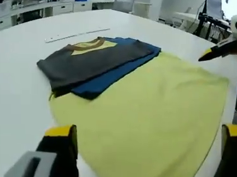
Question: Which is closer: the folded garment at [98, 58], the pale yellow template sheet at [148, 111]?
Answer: the pale yellow template sheet

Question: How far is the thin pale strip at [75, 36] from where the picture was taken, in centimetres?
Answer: around 49.1 centimetres

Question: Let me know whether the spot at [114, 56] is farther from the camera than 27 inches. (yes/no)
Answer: no

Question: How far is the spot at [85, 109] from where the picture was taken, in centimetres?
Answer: around 21.5 centimetres

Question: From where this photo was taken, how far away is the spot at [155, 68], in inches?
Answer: around 13.0 inches

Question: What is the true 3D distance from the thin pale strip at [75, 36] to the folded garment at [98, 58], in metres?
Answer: around 0.235 metres

